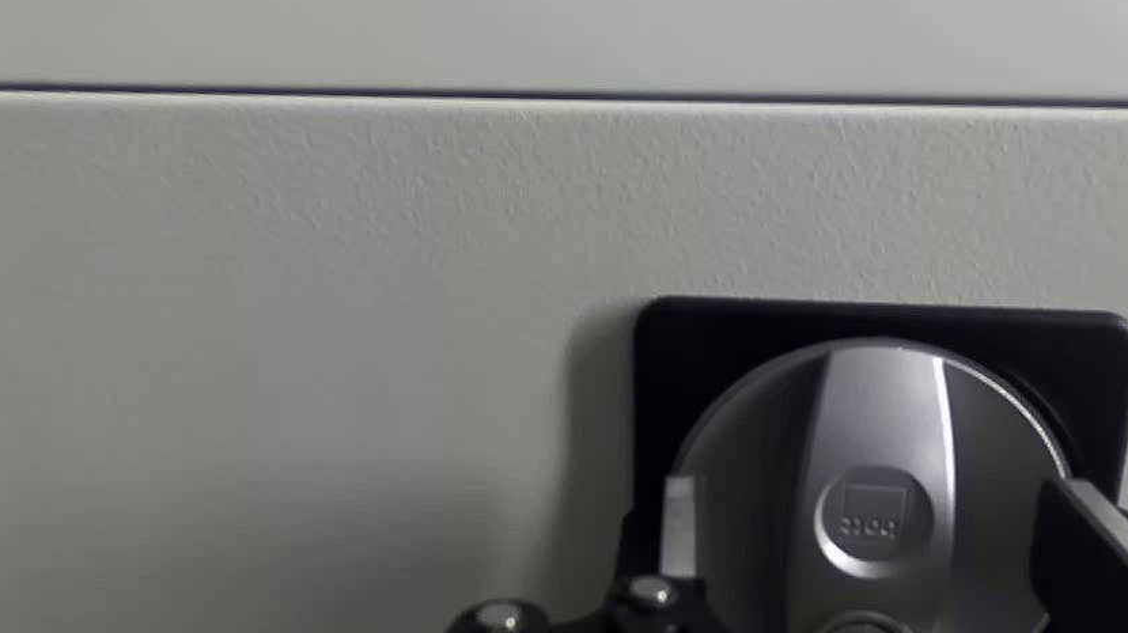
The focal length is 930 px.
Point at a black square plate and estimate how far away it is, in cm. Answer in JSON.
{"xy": [1091, 362], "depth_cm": 17.1}
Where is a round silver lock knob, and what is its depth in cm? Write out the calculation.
Position in the image: (877, 389)
Edges: (719, 398), (1041, 632)
Size in pixels = sqrt((1041 - 719)^2 + (632 - 398)^2) = 398 px
Actual size ≈ 7.7 cm
Distance from the camera = focal length * actual size / size in pixels = 930 * 7.7 / 398 = 18.0 cm
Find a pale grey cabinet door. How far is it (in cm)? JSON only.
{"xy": [242, 334], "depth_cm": 19.8}
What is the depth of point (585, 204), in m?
0.186
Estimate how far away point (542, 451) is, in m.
0.195
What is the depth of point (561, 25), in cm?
19.8
